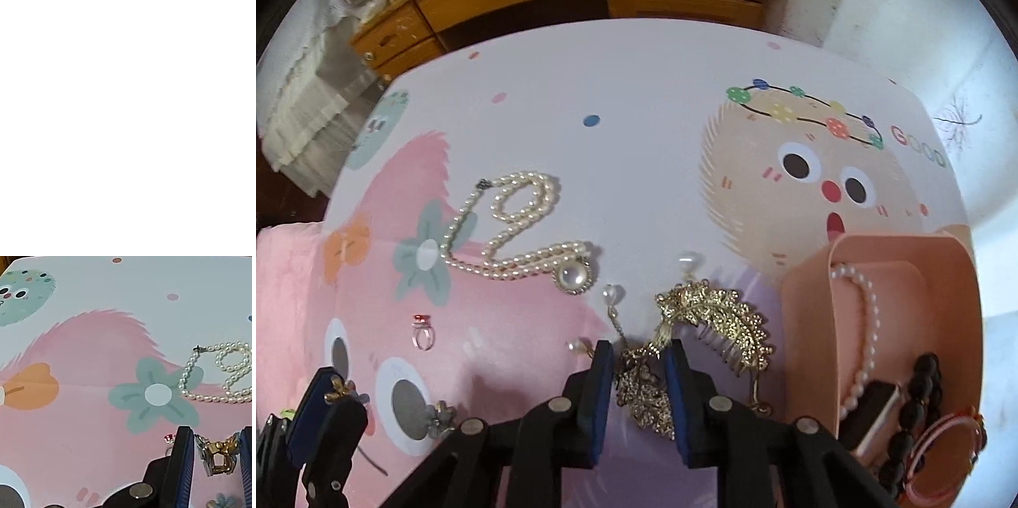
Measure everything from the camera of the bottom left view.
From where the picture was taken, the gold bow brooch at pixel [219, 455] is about 13 centimetres away.
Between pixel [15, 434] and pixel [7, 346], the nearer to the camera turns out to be pixel [15, 434].
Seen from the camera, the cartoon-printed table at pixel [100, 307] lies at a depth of 31 centimetres.
